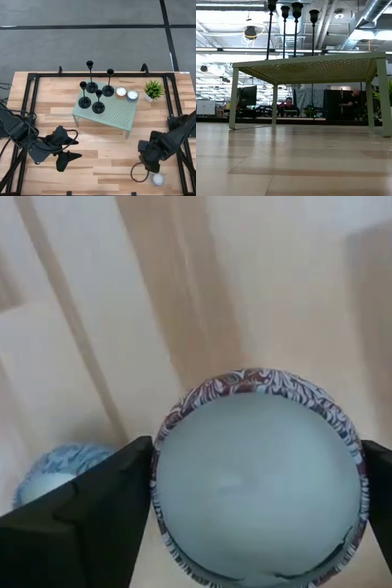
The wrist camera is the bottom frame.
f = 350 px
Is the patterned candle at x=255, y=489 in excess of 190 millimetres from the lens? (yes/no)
no
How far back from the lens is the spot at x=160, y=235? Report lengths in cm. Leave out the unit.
15.3
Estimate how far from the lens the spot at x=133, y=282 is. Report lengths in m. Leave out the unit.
0.162
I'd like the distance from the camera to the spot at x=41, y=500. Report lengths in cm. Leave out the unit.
6.8
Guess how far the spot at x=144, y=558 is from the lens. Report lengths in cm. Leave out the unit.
22.0
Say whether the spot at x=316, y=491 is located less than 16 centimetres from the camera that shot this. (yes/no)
yes
